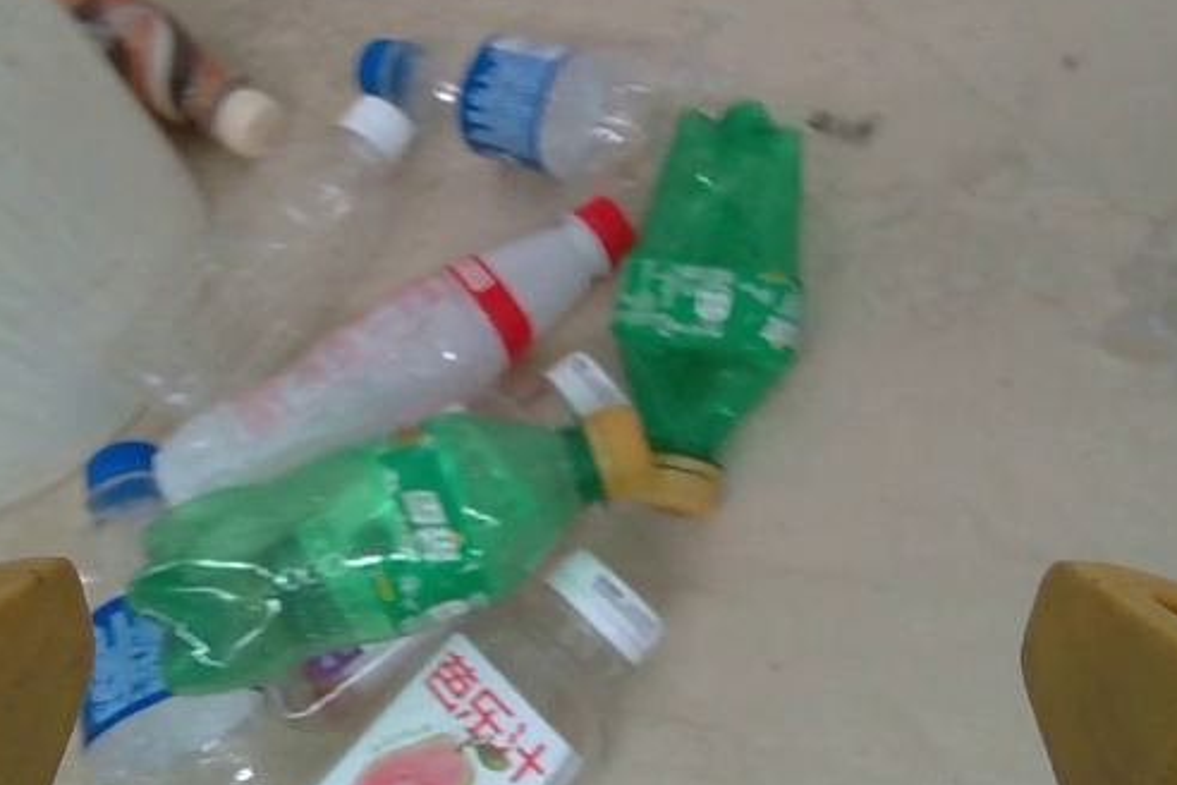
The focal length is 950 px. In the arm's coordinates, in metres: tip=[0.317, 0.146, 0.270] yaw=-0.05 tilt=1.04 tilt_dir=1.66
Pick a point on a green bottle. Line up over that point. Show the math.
Green bottle: pixel (393, 534)
Going straight down, the gripper lands at: (733, 776)
Offset right in the image ≈ -0.086 m
Offset up in the image ≈ 0.057 m
Image right, in the arm's axes = (cos(yaw), sin(yaw)) = (cos(-0.05), sin(-0.05)) = (0.999, -0.050)
Image up, in the arm's axes = (-sin(yaw), cos(yaw)) = (0.050, 0.999)
Move = offset right · image right + offset up · image up = -0.086 · (0.999, -0.050) + 0.057 · (0.050, 0.999) = (-0.083, 0.061) m
Goal = tip + move = (0.317, 0.146) + (-0.083, 0.061) = (0.234, 0.207) m
Length of the move = √((-0.083)² + 0.061²) = 0.103 m
Lined up already (within 0.02 m)? 0.103 ≥ 0.02, so no
